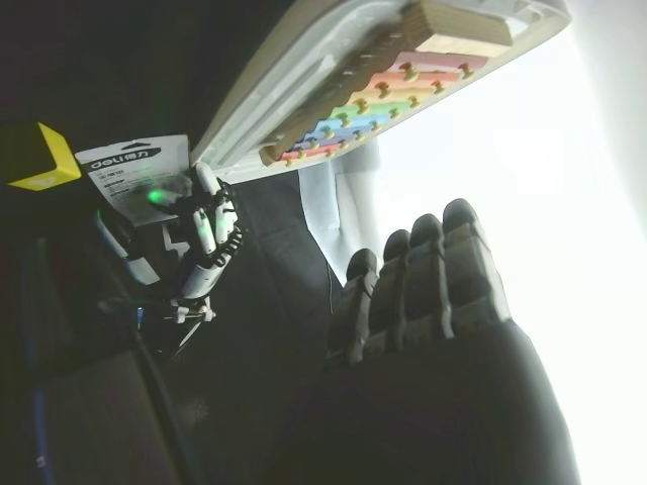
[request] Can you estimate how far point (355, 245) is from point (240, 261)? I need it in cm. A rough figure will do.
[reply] 31 centimeters
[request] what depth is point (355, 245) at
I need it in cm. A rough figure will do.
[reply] 63 centimeters
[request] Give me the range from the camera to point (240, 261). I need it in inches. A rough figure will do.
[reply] 30 inches
